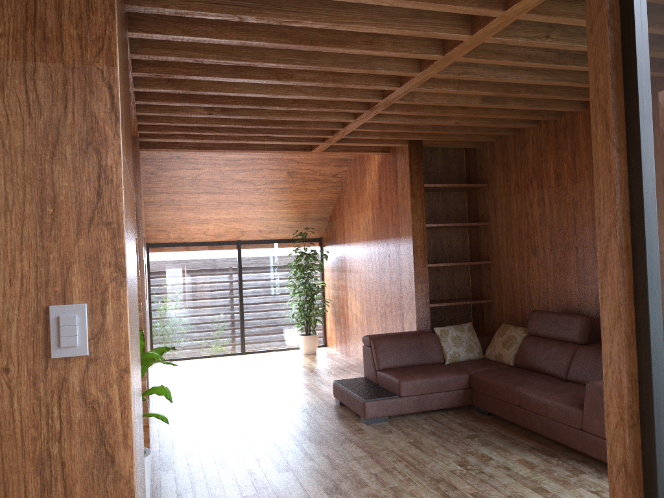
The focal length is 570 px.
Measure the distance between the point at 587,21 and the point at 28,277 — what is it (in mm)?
1965

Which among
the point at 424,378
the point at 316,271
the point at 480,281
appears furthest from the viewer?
the point at 316,271

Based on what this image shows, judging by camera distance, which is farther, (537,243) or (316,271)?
(316,271)

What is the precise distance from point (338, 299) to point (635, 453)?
5.75 metres

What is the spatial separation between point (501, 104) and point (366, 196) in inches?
101

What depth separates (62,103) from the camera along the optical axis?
1.40 m

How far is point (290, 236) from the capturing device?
26.3ft

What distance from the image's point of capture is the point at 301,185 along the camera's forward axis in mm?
7083

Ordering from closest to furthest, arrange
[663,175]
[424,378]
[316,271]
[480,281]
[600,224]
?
1. [663,175]
2. [600,224]
3. [424,378]
4. [480,281]
5. [316,271]

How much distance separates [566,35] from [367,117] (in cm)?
164

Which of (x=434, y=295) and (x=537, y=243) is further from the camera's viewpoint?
(x=434, y=295)

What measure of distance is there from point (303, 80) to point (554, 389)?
2566mm

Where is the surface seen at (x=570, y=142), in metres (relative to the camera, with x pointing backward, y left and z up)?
(-4.52, -1.80, 0.87)

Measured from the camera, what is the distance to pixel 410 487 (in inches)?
122

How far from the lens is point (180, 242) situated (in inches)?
300

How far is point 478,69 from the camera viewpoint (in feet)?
11.2

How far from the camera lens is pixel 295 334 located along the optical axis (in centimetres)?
809

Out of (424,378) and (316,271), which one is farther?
(316,271)

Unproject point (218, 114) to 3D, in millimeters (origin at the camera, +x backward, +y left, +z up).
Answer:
(-4039, 861, 969)

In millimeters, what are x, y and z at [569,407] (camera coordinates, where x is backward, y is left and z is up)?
(-3489, -1381, -942)

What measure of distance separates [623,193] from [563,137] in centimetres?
285

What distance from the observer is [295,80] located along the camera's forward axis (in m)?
3.35

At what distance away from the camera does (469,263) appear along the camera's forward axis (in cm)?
556
